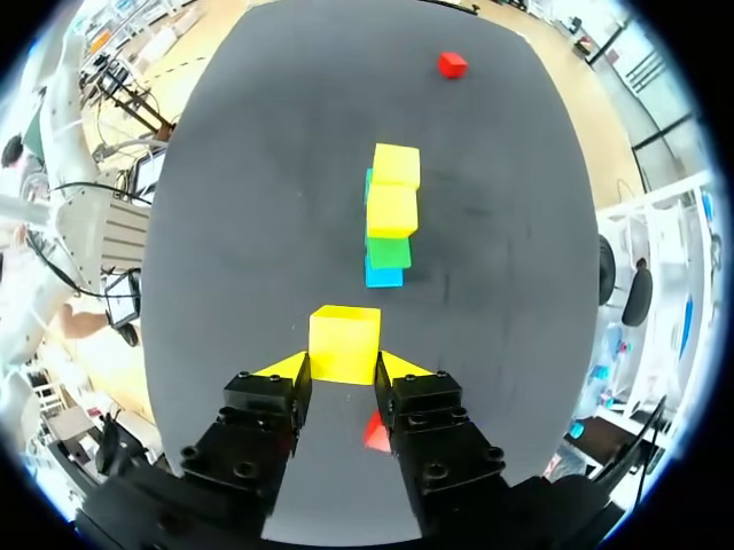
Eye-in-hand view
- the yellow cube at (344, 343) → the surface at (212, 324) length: 20.9 centimetres
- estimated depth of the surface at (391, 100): 24.8 centimetres
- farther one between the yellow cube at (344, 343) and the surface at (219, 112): the surface at (219, 112)
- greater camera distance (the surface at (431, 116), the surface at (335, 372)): the surface at (431, 116)
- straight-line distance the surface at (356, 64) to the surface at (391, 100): 8.8 centimetres
